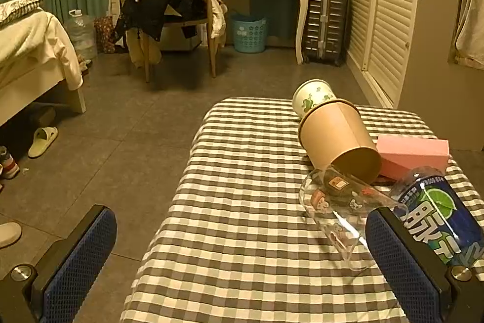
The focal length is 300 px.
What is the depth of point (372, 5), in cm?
170.1
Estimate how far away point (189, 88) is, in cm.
187.4
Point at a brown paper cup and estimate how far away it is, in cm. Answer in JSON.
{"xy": [332, 132], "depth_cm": 32.4}
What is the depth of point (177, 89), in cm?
185.2
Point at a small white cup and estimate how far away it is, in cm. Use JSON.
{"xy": [316, 90], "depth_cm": 44.2}
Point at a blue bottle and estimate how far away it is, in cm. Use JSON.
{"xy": [437, 219], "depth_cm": 21.2}
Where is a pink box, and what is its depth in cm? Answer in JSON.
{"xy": [401, 153], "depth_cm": 32.3}
